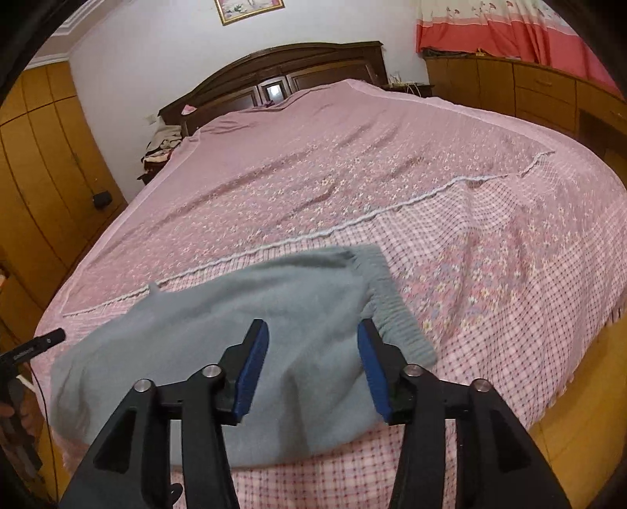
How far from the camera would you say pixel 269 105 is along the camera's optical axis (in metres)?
1.614

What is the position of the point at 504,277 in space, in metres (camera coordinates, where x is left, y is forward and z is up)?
(-0.173, 0.165, -0.013)

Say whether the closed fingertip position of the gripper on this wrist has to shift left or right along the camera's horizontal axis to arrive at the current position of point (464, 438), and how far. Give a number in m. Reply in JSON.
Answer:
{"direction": "right", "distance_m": 0.048}

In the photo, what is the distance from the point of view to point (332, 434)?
0.378 ft

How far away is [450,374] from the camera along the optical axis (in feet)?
0.436

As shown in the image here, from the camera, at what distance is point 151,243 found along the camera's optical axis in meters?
0.375

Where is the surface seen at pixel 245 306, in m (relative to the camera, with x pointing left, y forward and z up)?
(0.059, 0.206, -0.039)

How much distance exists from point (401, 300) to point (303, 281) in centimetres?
8.2

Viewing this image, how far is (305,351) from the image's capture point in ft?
0.491

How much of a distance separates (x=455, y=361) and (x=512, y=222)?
17.9cm

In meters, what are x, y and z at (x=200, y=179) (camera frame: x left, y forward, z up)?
(0.311, 0.593, 0.234)

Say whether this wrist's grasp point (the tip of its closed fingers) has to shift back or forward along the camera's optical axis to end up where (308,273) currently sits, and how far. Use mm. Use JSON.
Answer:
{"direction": "forward", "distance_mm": 79}

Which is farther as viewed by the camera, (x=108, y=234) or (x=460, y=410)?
(x=108, y=234)

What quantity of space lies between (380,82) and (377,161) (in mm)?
2073

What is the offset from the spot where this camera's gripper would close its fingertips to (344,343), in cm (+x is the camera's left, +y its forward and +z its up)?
(-2.0, 1.8, -1.5)

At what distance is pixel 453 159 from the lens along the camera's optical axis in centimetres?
30.8

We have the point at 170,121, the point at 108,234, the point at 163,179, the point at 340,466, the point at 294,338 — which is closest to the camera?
the point at 340,466

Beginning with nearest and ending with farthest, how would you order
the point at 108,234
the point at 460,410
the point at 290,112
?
1. the point at 460,410
2. the point at 108,234
3. the point at 290,112

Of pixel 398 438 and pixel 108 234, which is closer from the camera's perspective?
pixel 398 438

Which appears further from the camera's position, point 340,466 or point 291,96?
point 291,96

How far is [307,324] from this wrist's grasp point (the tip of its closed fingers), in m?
0.041

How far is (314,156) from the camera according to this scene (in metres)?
0.420

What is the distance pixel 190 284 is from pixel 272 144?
526 mm

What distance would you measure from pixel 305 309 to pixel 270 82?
2149 millimetres

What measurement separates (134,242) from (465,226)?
0.580 meters

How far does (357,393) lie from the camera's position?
0.128m

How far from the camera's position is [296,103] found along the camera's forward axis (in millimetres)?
1408
